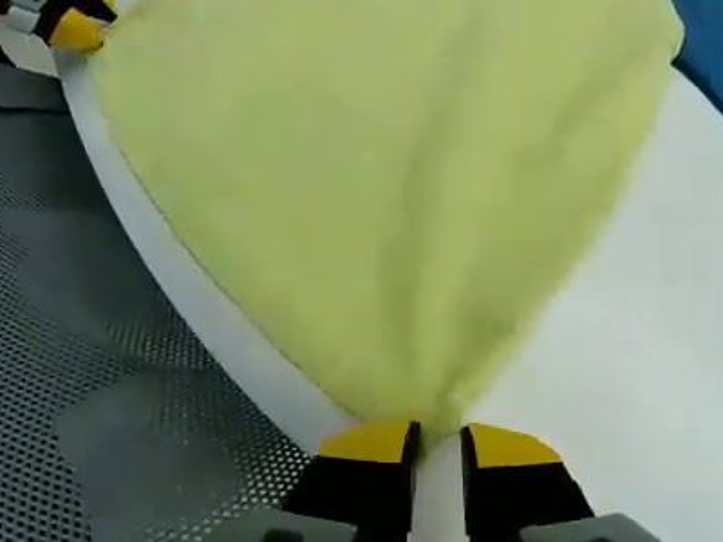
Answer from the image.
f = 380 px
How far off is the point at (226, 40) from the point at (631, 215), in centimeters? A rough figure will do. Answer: Approximately 23 cm
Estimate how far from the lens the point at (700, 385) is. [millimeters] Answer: Approximately 104 mm
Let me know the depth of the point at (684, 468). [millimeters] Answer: Approximately 98 mm
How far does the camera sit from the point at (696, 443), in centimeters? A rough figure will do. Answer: Approximately 10 cm
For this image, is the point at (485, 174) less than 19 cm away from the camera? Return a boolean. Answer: True
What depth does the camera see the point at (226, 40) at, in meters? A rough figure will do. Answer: Approximately 0.18 m
